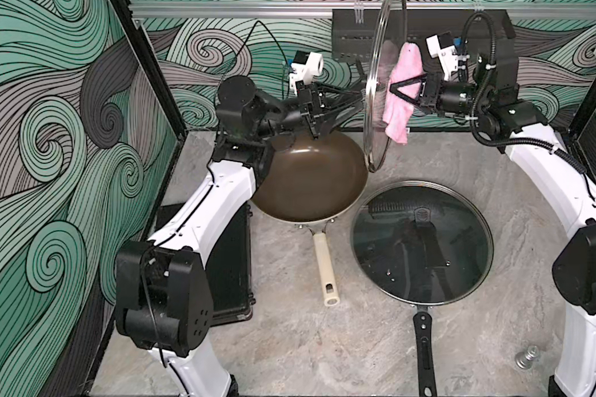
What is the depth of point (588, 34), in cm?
104.4
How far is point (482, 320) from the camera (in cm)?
87.7
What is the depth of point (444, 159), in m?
1.168
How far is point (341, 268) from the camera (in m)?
0.952
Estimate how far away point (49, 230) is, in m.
0.766
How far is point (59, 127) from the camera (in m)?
0.784
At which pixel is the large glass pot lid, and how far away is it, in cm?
(415, 241), 88.3 cm
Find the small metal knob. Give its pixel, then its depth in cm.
(524, 360), 80.7 cm
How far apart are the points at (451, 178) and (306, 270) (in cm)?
45.4
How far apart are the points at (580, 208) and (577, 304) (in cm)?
12.7
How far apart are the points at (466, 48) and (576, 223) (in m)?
0.368
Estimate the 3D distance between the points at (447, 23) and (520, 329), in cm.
69.3
